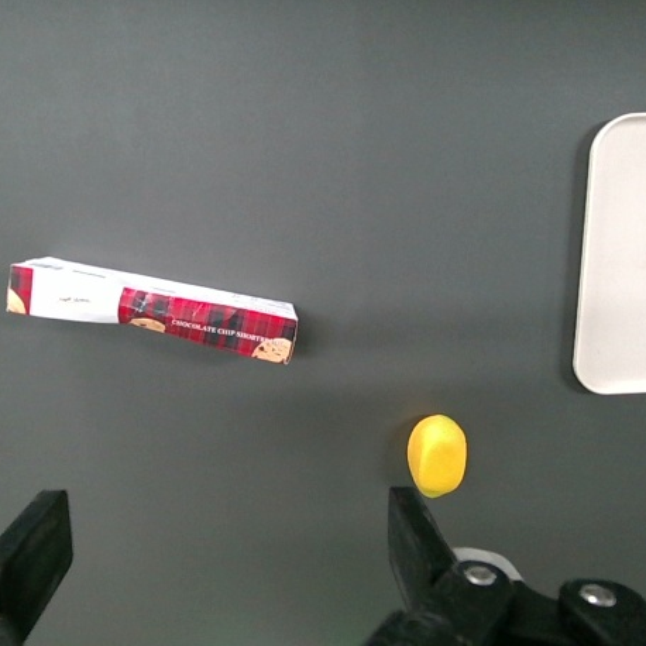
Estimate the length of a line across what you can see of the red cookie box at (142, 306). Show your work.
Actual size: about 23.7 cm
Edges: (9, 281), (297, 336)
Size in the image = sqrt((297 - 9)^2 + (336 - 281)^2) = 293 px
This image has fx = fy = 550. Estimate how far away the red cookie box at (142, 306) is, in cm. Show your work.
Depth = focal length * actual size / size in the image = 550 * 23.7 / 293 = 44.5 cm
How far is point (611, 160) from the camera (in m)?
0.502
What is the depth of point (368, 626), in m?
0.601
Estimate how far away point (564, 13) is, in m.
0.479
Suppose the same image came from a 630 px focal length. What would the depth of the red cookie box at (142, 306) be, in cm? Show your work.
Depth = focal length * actual size / size in the image = 630 * 23.7 / 293 = 51.0 cm
